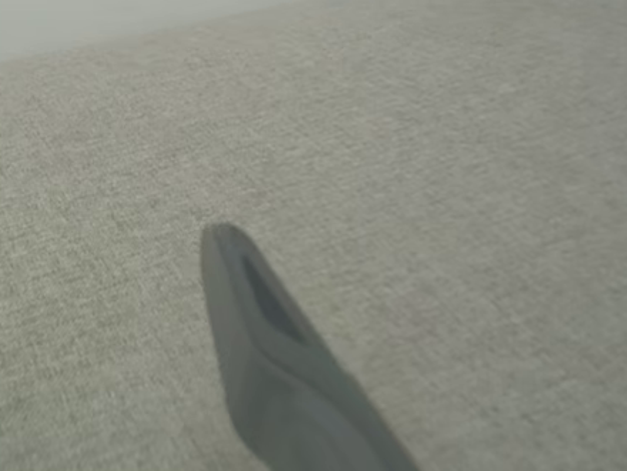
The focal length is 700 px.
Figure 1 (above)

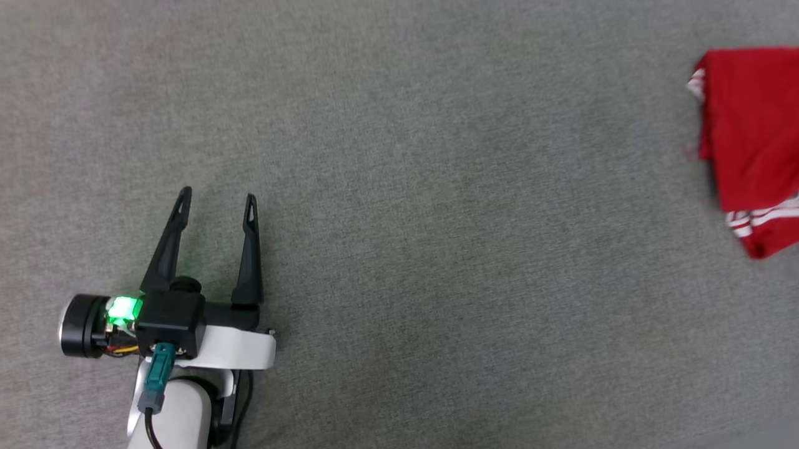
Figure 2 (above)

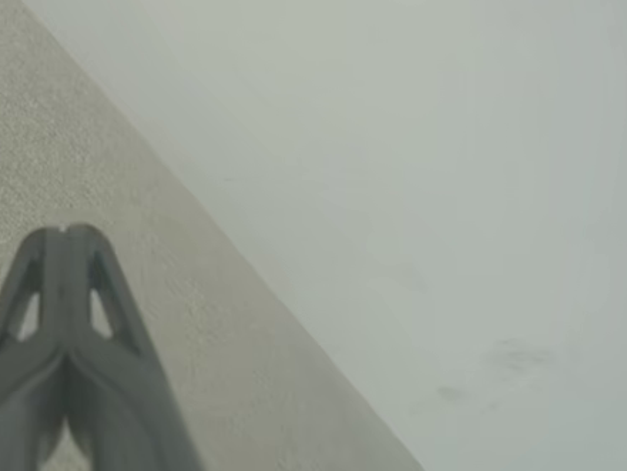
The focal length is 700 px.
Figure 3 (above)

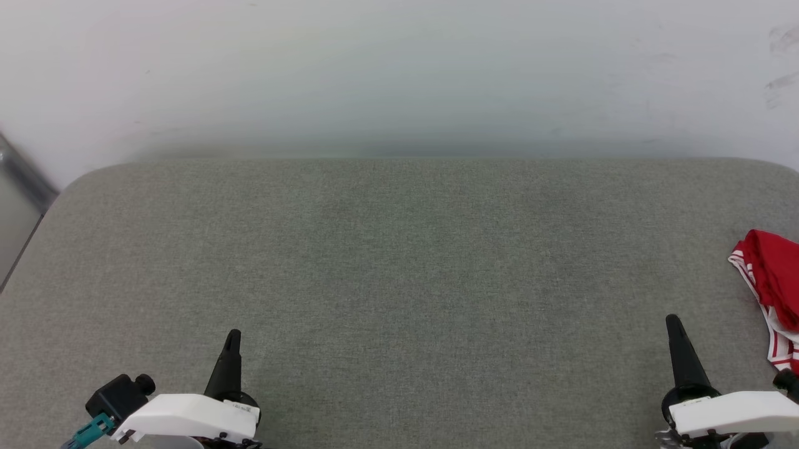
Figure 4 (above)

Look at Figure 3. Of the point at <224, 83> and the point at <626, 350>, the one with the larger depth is the point at <626, 350>.
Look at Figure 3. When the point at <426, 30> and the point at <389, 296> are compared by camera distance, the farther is the point at <389, 296>.
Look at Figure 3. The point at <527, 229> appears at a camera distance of 82.2 cm.
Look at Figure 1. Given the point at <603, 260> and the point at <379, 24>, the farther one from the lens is the point at <379, 24>.
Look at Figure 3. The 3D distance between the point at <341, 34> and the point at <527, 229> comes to 30.6 cm.
